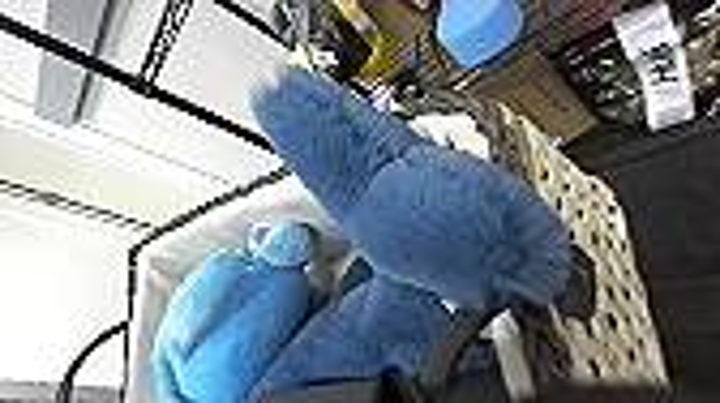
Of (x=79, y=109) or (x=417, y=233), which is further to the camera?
(x=79, y=109)

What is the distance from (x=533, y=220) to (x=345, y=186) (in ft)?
0.186

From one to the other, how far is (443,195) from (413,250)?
1.9 cm

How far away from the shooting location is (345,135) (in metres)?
0.117

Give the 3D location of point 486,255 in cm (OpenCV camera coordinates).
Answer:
(3.9, 1.4, 10.8)

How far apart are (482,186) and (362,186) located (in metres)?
0.036

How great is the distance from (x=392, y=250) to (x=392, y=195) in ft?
0.056

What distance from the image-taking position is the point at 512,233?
0.350 ft

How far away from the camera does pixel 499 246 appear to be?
0.107 m

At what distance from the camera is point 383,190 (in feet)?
0.376

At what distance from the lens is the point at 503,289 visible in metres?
0.112

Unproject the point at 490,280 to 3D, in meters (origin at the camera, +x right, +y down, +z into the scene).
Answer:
(0.042, 0.022, 0.111)

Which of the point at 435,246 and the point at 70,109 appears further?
the point at 70,109

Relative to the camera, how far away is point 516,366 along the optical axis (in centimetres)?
13.1

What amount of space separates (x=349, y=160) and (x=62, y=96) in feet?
3.405

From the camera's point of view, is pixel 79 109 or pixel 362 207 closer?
pixel 362 207

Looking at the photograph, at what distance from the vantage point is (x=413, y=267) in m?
0.114

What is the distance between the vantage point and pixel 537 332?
138 millimetres

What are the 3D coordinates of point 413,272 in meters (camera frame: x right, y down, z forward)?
(0.020, 0.021, 0.115)

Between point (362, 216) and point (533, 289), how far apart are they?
0.056 metres

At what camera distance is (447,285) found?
114 mm
